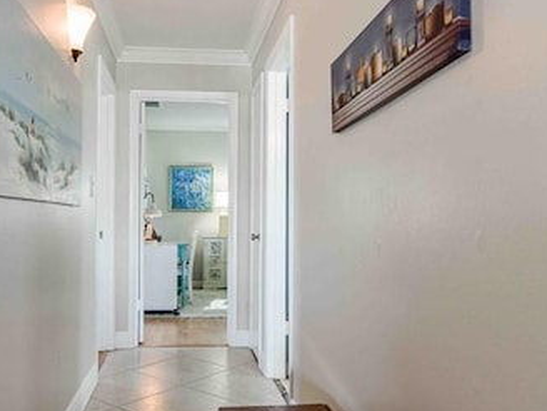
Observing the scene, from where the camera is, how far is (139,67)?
149 inches

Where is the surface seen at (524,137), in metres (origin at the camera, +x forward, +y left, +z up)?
(0.79, -0.39, 0.10)

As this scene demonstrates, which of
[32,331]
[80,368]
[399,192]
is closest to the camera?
[399,192]

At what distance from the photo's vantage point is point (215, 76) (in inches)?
154

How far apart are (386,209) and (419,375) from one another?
429mm

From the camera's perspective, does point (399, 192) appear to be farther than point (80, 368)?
No

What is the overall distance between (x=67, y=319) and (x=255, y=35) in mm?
2368

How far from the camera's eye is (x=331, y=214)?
179 centimetres

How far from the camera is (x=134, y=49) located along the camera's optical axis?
3.69 meters

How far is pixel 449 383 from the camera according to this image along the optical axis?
979mm

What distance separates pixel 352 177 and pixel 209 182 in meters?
5.59

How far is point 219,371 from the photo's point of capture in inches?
125

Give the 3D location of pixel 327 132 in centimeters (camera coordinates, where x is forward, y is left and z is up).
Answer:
(186, -20, 28)

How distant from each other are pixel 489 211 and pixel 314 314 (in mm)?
1221

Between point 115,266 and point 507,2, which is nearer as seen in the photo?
point 507,2

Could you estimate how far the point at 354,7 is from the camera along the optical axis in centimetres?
159

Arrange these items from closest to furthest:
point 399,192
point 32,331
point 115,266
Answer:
point 399,192, point 32,331, point 115,266

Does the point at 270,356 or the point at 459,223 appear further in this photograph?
the point at 270,356

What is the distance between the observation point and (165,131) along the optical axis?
6945 millimetres

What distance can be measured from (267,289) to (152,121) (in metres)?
4.05

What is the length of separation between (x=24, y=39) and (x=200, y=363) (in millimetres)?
2556

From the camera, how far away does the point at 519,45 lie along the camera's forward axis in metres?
0.81

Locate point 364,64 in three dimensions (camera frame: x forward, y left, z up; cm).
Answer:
(142, -26, 41)
